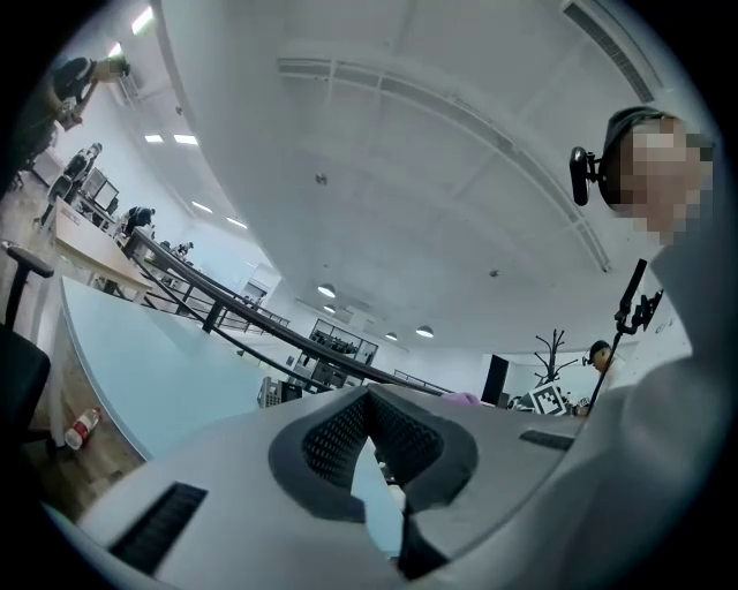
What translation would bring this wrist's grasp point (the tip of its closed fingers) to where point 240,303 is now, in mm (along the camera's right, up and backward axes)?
(-864, 3, -892)

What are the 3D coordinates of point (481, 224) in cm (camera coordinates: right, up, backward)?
(182.0, 117.5, -243.8)

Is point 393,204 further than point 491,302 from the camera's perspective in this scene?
No

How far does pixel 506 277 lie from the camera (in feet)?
9.68

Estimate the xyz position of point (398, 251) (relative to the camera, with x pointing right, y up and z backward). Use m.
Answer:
(0.641, 0.990, -3.786)

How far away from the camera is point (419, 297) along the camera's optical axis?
479.8 centimetres

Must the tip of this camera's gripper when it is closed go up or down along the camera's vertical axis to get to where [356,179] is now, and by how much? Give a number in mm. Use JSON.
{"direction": "up", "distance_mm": 2076}

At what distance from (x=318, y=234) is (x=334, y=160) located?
2.04 meters

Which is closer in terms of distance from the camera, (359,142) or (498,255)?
(359,142)

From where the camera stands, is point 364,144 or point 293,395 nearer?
point 293,395

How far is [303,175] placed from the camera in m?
2.82

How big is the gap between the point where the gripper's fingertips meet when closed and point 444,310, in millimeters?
5062

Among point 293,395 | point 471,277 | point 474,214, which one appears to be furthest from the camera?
point 471,277

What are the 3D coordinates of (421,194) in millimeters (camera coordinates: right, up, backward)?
(825, 1628, -2486)

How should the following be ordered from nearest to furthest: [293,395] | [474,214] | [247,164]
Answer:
[293,395] < [247,164] < [474,214]

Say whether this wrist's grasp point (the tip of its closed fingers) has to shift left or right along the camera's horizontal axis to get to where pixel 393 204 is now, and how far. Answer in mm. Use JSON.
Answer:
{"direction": "right", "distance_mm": 417}

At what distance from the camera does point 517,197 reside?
179.0cm

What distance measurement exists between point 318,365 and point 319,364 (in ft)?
0.25

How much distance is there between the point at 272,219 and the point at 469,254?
154.63 inches

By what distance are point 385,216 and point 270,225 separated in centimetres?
233.9

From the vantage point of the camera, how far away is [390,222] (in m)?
3.22

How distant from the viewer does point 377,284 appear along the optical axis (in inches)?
202.65

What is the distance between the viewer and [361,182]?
269.9 centimetres

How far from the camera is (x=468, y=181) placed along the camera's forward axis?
1.99m

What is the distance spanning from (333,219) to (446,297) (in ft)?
11.04

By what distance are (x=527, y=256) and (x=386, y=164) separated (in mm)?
2819

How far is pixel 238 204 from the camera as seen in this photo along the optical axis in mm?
2209
